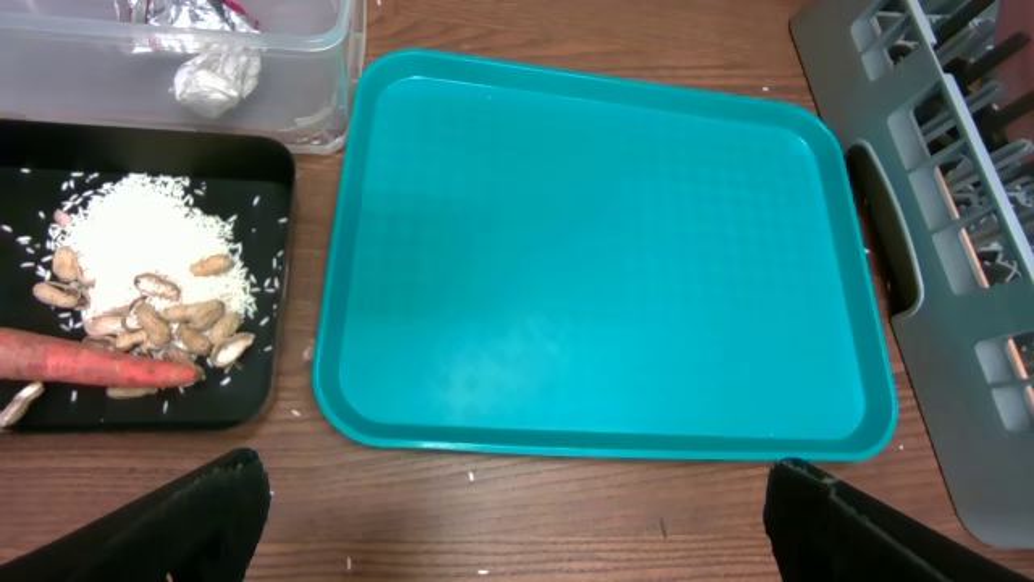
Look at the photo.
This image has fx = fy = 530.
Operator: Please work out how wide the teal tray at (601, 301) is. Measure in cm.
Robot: 41.1
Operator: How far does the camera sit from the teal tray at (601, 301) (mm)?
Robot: 383
